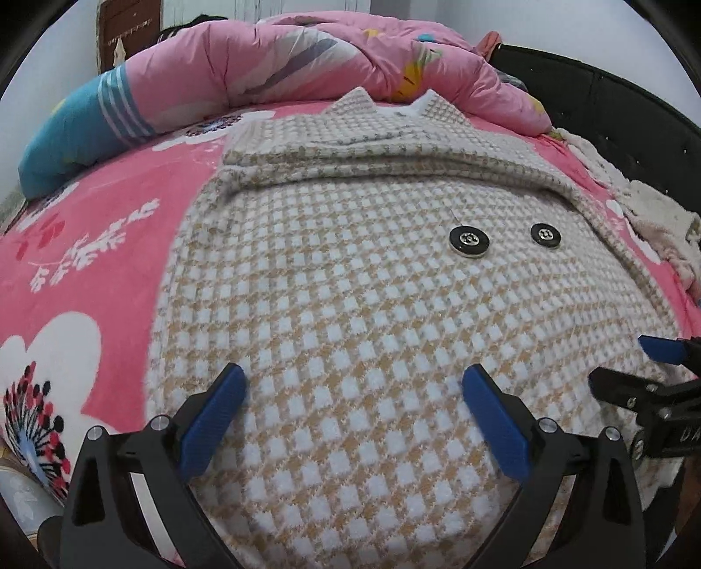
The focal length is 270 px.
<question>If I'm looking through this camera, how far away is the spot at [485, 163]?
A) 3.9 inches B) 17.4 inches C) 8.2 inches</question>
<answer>C</answer>
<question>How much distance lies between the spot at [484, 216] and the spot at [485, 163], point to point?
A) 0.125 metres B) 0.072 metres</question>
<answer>B</answer>
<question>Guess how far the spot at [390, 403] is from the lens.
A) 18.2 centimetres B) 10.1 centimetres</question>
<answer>B</answer>
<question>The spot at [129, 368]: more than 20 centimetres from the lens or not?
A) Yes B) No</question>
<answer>B</answer>
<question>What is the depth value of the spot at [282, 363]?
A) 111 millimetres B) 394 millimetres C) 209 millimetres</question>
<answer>A</answer>
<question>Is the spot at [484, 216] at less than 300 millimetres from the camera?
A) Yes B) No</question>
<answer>A</answer>
